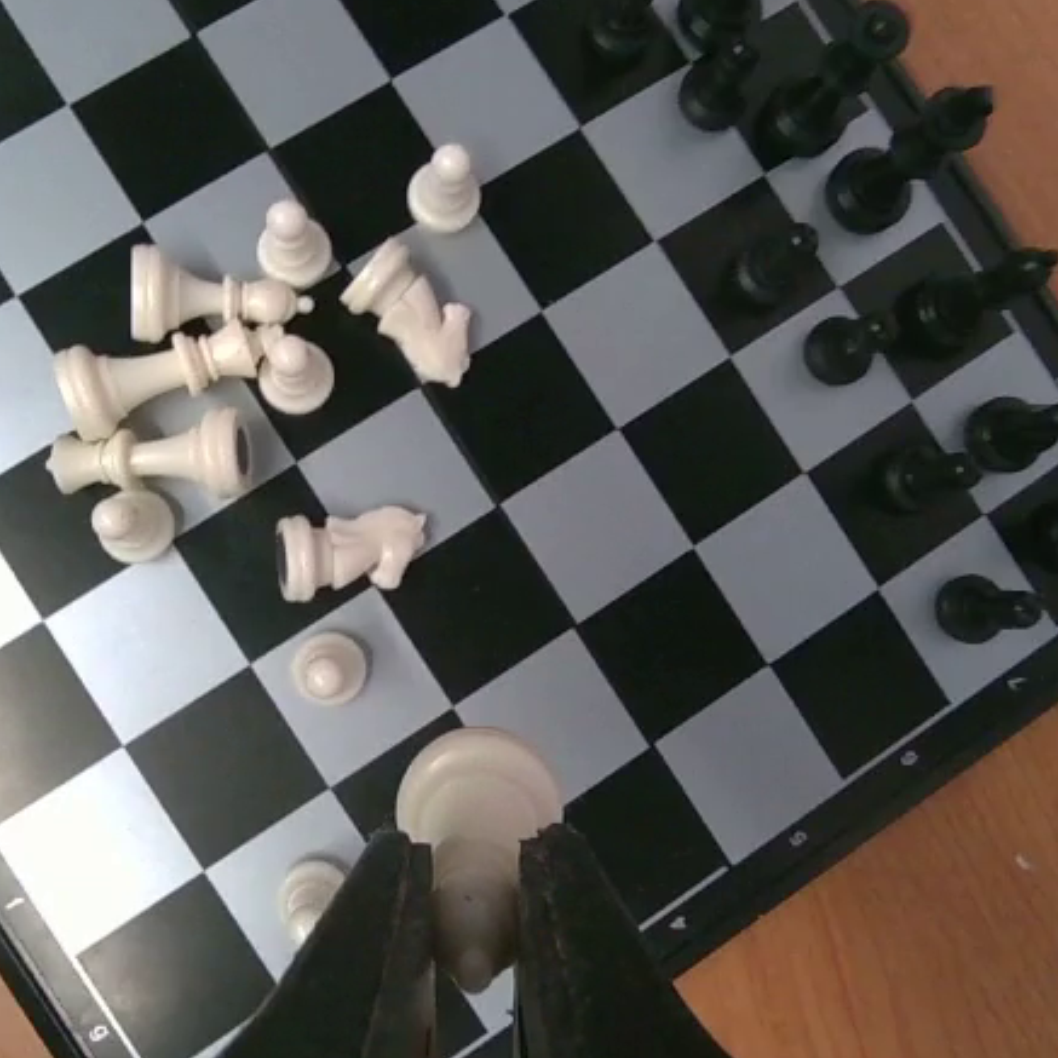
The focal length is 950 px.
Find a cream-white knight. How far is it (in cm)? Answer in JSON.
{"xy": [388, 289], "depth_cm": 19.6}
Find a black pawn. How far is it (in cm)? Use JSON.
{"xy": [974, 608], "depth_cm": 20.9}
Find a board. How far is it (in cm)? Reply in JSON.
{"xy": [662, 584], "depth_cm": 21.3}
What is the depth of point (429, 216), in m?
0.207
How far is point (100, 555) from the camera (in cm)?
20.2
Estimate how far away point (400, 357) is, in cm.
21.1
